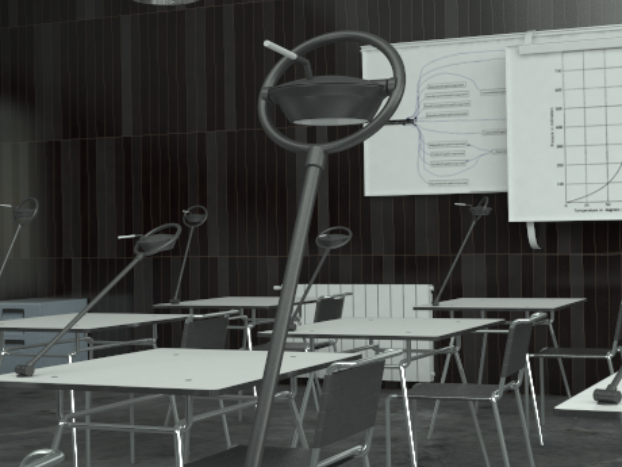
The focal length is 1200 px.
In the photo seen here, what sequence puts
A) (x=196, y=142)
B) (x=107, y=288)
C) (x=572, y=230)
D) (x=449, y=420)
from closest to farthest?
(x=107, y=288), (x=449, y=420), (x=572, y=230), (x=196, y=142)

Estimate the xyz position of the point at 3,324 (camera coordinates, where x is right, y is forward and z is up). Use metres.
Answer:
(-1.30, 5.09, -0.38)

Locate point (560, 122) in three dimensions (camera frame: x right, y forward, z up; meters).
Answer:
(1.49, 7.15, 0.66)

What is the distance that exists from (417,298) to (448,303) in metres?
1.54

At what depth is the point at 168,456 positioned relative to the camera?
5.54 meters

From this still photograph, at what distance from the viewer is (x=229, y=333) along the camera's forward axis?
27.3 feet

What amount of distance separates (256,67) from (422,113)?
50.4 inches

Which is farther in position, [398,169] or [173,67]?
[173,67]

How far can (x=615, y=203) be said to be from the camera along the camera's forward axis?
7.01m

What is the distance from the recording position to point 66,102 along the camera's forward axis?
8.90 meters

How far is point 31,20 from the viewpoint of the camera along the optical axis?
29.7ft

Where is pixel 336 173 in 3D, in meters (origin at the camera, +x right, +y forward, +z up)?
(0.17, 8.00, 0.40)

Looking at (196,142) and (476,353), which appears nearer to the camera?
(476,353)

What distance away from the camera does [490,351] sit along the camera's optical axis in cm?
757

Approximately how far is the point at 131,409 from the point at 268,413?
4474 mm

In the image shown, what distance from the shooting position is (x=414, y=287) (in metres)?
7.68

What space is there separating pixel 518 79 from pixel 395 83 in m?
6.31

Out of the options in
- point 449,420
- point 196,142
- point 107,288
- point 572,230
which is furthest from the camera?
point 196,142

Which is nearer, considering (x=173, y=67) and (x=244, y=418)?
(x=244, y=418)

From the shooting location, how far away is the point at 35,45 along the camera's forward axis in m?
9.03

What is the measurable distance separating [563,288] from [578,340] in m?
0.33

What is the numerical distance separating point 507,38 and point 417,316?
1.84 metres

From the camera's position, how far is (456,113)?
762cm
